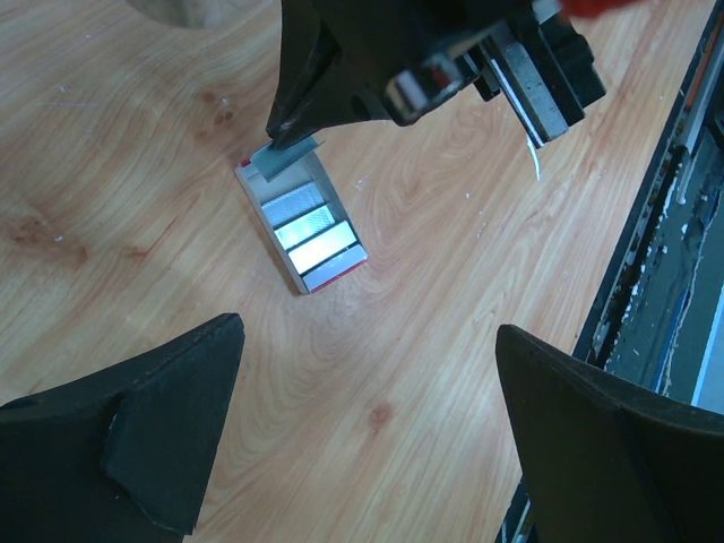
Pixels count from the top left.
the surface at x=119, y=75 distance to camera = 18.3 cm
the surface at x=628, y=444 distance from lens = 7.2 cm
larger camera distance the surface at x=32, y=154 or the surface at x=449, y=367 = The surface at x=449, y=367
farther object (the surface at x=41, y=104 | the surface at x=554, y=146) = The surface at x=554, y=146
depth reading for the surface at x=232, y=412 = 19.6 cm
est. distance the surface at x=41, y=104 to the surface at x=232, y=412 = 14.6 cm
